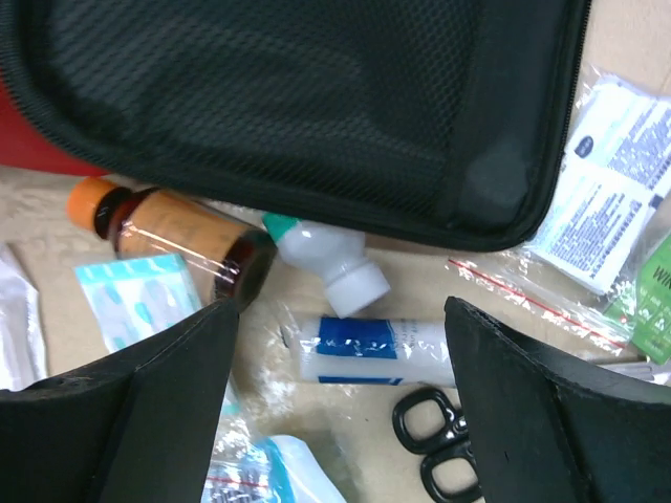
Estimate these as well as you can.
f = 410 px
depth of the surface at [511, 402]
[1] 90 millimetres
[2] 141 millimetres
[1]
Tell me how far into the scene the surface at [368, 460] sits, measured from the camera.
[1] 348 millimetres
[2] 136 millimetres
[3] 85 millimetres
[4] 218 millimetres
[4]
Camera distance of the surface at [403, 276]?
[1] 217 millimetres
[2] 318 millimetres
[1]
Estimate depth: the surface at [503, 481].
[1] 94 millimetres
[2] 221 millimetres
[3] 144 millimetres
[1]
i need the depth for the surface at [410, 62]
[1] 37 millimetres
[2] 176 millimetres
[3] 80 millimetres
[2]
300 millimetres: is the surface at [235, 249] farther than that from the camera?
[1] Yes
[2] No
[2]
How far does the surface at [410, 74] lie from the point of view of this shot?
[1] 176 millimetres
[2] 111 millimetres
[1]
